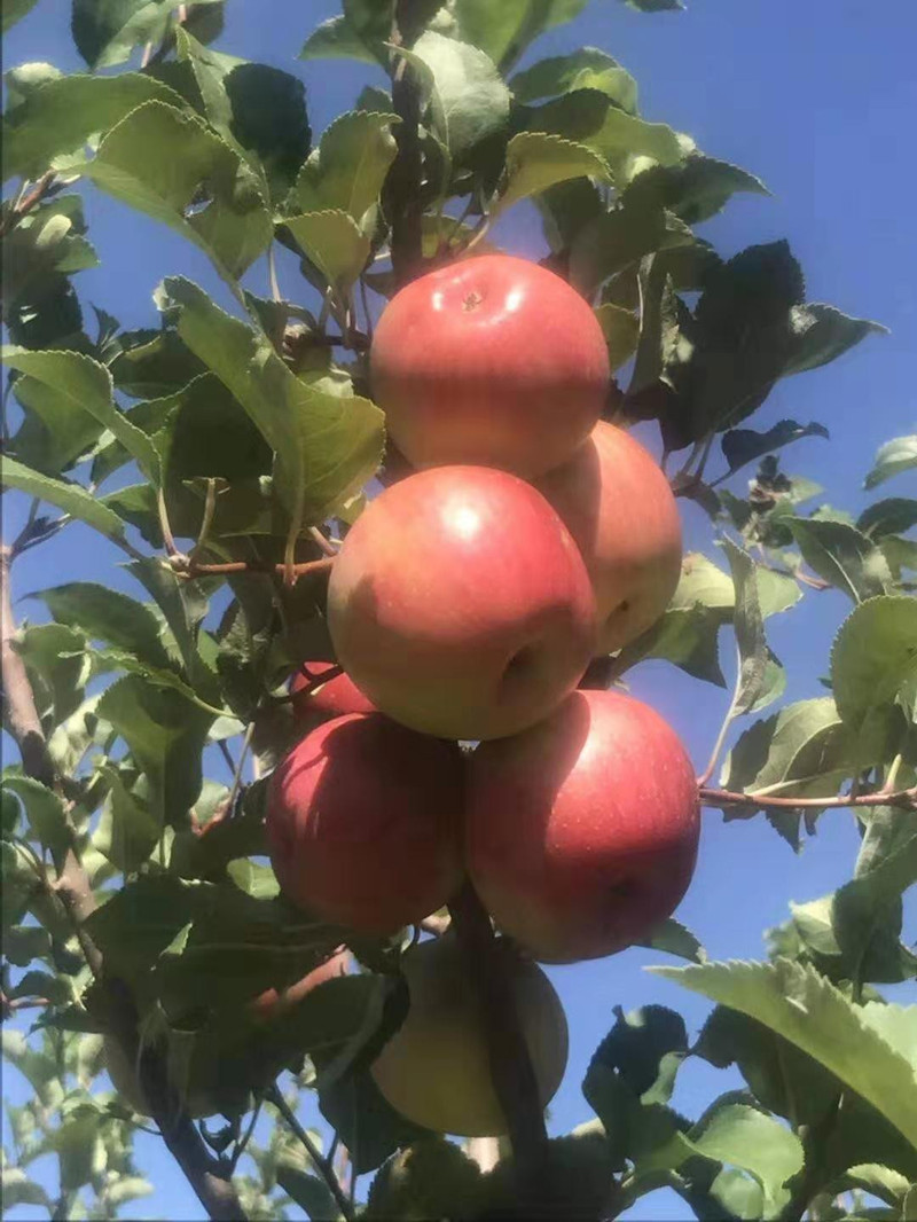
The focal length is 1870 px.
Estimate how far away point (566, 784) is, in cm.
55.0
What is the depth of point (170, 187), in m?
0.588
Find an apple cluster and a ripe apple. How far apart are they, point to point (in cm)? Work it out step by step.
Apple cluster: at (488, 678), depth ≈ 54.2 cm
Ripe apple: at (582, 827), depth ≈ 54.6 cm
Gap in the image plane ≈ 5.2 cm
Depth gap = 54.6 − 54.2 = 0.4 cm
Straight-line distance = √(gap in the image plane² + depth gap²) = √(5.2² + 0.4²) = 5.2 cm
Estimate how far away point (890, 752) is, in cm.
64.9
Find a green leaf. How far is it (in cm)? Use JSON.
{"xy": [285, 410], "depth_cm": 56.1}
